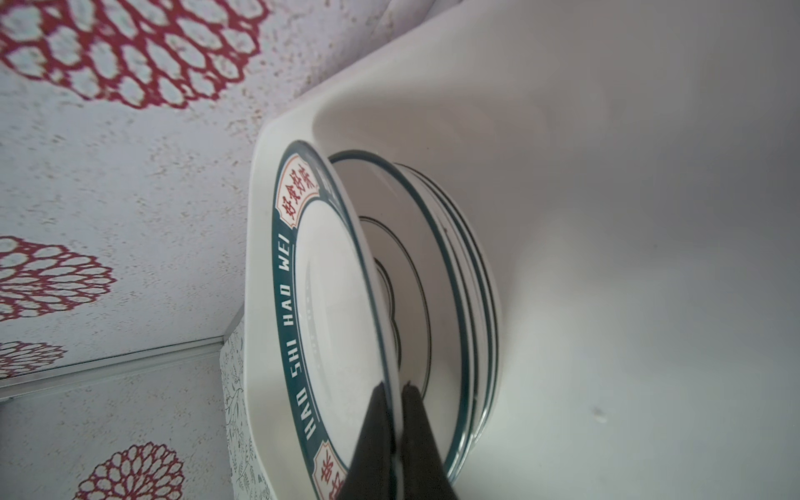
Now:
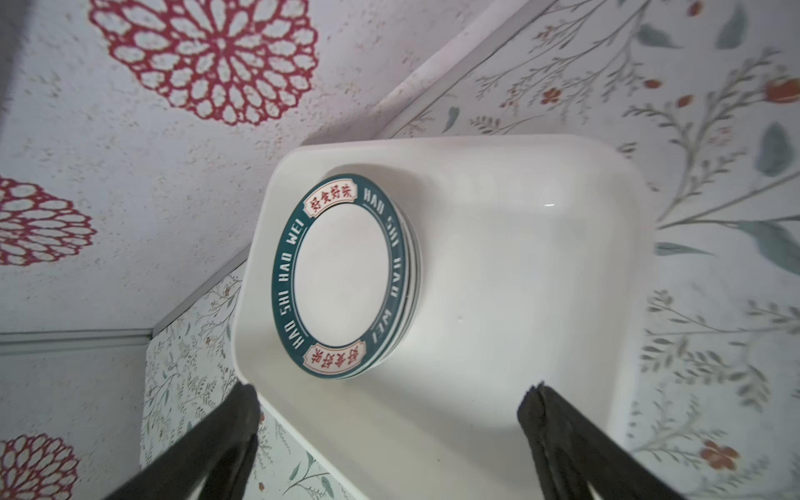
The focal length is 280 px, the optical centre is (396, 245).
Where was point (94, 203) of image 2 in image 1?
[87, 242]
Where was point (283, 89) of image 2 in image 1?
[225, 25]
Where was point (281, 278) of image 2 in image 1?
[286, 320]
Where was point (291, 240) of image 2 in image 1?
[284, 266]
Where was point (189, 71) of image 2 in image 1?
[70, 33]
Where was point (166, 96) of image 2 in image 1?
[68, 85]
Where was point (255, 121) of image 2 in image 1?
[211, 94]
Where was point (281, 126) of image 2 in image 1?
[250, 92]
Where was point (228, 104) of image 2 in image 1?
[159, 75]
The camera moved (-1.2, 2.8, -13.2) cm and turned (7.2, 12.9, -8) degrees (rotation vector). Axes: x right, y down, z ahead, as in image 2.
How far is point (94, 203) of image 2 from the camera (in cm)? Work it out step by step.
Same point in image 1: (87, 242)
Lens distortion: small
Without the rotation = (87, 242) rotated by (-7.2, -12.9, 8) degrees = (-98, 218)
Parallax in x = -98 - 94 = -192 px
Pixels from centre = -98 - 396 = -494 px
Depth = (focal length × move right - pixels from centre × move ahead) / parallax = (280 × (-1.2) - (-494) × (-13.2)) / (-192) = (-336 - 6520.8) / (-192) = -6856.8 / (-192) = 35.7 cm
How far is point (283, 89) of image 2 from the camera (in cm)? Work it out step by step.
Same point in image 1: (225, 25)
Lens distortion: small, but non-square pixels can throw off triangulation
Estimated depth ≈ 30.7 cm
